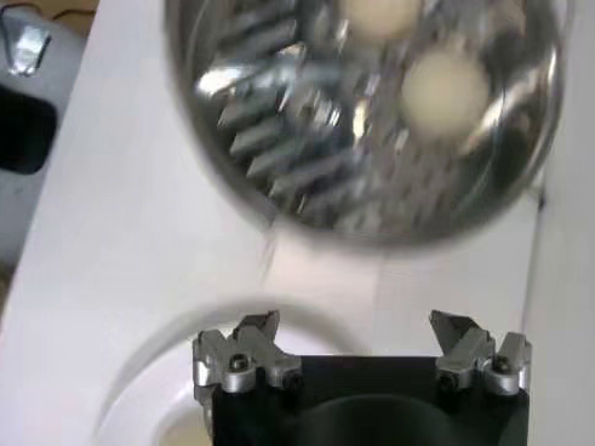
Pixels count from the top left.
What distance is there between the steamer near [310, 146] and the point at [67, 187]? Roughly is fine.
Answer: 285 mm
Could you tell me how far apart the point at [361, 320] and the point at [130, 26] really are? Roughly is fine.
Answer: 435 mm
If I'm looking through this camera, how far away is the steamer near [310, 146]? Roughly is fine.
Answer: 335 mm
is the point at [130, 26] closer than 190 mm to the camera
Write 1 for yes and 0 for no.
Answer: 0
